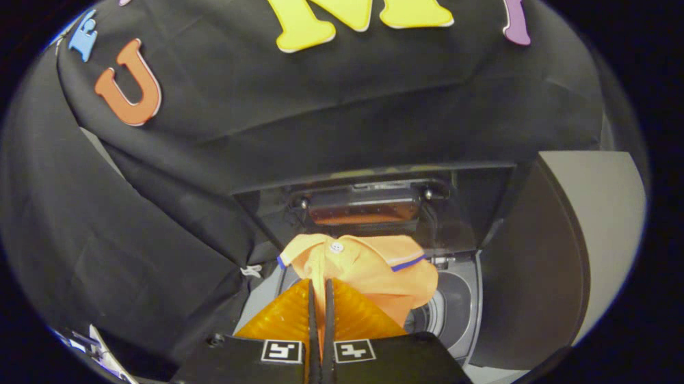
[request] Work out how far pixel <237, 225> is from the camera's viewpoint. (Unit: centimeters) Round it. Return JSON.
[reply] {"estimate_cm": 90}
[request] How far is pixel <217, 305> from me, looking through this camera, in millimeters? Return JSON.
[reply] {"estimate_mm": 939}
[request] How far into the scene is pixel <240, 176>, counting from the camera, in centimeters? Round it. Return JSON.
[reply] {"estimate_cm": 64}
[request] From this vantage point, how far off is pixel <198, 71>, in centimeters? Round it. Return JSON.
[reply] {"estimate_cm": 36}
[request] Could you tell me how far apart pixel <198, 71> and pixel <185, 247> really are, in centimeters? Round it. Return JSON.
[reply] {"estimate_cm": 81}
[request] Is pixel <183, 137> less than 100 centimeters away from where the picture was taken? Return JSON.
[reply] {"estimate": true}
